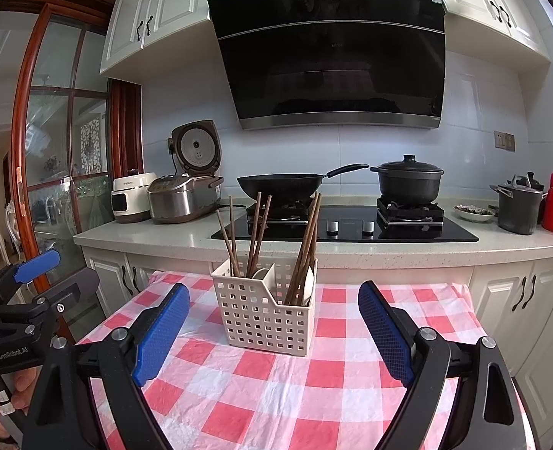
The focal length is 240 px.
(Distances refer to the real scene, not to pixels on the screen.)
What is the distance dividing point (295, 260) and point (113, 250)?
729 mm

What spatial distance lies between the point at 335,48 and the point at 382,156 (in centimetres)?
52.4

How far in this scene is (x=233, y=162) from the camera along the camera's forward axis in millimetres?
1151

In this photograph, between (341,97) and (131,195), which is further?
(131,195)

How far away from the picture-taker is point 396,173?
2.143 feet

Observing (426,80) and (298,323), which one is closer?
(298,323)

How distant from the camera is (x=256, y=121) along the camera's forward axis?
962mm

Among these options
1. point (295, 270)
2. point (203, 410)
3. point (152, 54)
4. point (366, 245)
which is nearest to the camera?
point (203, 410)

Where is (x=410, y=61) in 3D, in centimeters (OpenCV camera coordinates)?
(51.2, -62.0, 62.8)

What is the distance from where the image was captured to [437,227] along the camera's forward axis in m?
0.626

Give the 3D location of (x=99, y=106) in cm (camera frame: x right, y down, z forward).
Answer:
(-109.4, -73.3, 100.9)

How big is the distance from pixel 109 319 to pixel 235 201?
84.2 cm

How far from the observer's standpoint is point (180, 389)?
271 mm

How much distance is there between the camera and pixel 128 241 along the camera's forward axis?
0.706 meters

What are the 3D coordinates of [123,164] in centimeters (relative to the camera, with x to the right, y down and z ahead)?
(-95.9, -37.4, 121.7)

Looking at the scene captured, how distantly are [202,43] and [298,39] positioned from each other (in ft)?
1.574

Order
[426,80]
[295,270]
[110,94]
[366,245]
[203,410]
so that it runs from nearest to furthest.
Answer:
[203,410]
[295,270]
[366,245]
[426,80]
[110,94]

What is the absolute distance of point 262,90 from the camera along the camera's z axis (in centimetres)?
85.3

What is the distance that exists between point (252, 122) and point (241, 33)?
0.407m

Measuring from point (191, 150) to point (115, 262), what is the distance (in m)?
0.638

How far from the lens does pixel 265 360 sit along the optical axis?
1.113 feet

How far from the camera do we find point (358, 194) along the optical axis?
1.048 m
